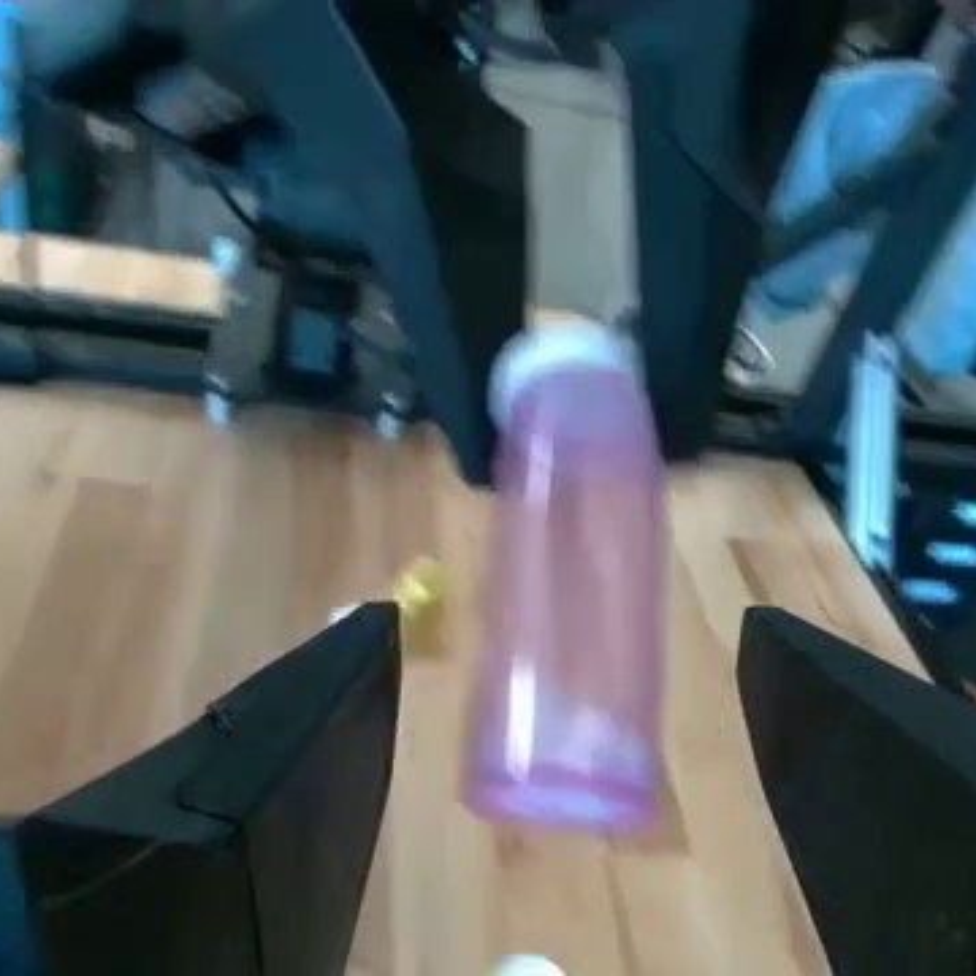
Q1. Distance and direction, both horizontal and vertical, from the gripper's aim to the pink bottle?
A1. right 0.0 cm and up 1.6 cm

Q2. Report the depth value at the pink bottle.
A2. roughly 10.6 cm

